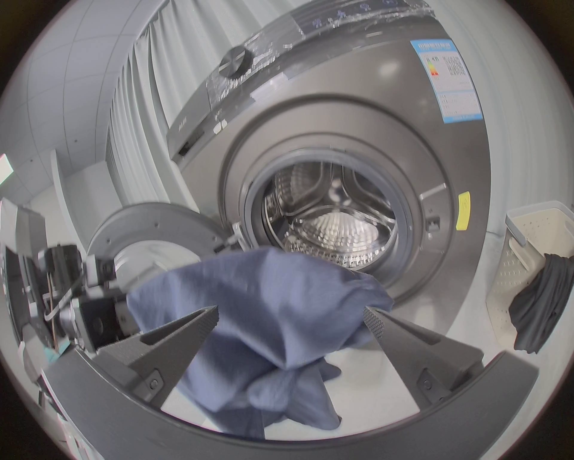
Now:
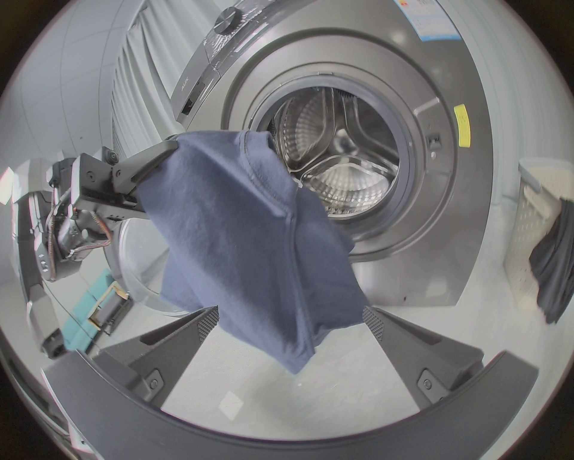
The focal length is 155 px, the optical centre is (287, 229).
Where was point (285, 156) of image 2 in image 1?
[279, 200]
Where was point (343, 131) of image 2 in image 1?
[338, 181]
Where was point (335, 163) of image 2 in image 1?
[328, 212]
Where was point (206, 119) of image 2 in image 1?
[203, 170]
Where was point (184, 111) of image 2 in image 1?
[180, 152]
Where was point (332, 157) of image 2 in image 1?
[326, 207]
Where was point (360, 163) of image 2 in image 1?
[352, 214]
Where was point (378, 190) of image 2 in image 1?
[368, 240]
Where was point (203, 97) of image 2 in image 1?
[202, 145]
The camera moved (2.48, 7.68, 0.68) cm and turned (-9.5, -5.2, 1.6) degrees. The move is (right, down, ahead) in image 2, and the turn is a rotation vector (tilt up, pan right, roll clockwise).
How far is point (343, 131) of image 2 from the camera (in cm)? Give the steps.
In image 1: (338, 181)
Lens distortion: too large to triangulate
Depth by eye ~ 42.4 cm
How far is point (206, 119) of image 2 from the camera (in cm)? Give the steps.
In image 1: (203, 170)
Lens distortion: too large to triangulate
Depth by eye ~ 28.8 cm
